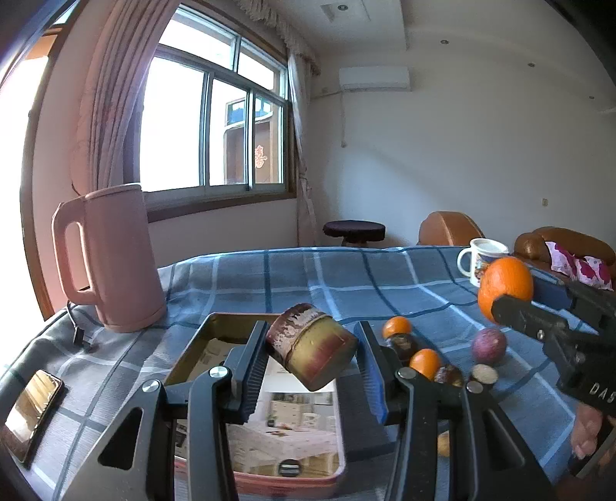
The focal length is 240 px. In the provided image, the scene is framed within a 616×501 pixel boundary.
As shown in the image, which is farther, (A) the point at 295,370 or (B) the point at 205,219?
(B) the point at 205,219

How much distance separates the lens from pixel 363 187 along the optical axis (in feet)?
8.215

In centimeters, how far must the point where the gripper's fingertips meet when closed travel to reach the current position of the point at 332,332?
3.7

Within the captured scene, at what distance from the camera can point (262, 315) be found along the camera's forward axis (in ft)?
0.914

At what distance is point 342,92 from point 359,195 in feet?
4.220

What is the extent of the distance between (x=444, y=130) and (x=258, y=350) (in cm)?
279.4

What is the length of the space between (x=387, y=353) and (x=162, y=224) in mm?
1282

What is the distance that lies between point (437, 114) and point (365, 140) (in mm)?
908

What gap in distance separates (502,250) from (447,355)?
34.1cm

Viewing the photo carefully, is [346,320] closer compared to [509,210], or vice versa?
[346,320]

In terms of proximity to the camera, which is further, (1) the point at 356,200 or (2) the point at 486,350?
(1) the point at 356,200

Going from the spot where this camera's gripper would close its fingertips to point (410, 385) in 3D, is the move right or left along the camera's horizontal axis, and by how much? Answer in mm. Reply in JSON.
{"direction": "right", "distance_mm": 34}

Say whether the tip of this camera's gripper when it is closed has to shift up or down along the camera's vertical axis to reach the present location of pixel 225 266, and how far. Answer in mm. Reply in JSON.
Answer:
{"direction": "up", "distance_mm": 34}

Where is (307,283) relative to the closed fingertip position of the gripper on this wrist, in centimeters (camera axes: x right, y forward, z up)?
(-0.5, 31.5, 0.2)

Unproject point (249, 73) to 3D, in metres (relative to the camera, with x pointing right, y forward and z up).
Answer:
(-0.558, 1.583, 1.762)

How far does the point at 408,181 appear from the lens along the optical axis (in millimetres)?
2293

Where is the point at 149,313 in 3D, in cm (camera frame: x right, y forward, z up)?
(-26.3, 31.7, -7.8)

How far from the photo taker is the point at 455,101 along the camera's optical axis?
5.771ft

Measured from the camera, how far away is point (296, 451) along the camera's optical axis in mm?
149

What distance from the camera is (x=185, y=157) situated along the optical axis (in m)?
1.223

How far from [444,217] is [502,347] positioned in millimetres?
1447

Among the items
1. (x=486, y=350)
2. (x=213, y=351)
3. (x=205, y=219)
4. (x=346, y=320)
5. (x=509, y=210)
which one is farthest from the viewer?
(x=509, y=210)

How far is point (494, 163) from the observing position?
1.822 metres

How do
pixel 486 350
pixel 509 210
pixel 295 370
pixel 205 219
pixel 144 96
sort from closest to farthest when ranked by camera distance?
pixel 295 370 → pixel 486 350 → pixel 144 96 → pixel 205 219 → pixel 509 210

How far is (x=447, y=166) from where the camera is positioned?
2067mm

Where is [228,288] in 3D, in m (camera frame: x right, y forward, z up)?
(-0.151, 0.420, -0.042)

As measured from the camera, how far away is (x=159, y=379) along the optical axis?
0.207 m
